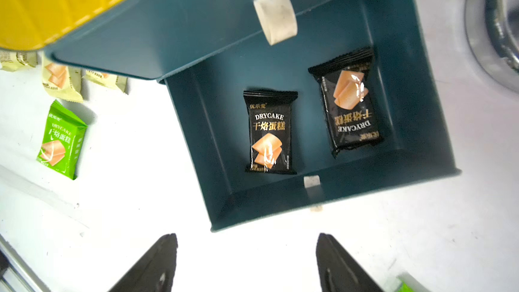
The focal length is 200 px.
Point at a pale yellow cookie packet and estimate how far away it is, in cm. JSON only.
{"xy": [113, 81], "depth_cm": 22.7}
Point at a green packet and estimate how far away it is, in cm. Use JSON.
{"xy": [66, 128], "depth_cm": 24.4}
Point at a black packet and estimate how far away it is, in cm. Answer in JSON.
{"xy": [269, 105], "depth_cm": 20.8}
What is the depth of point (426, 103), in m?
0.151
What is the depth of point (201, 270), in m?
0.245
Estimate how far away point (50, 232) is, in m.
0.280
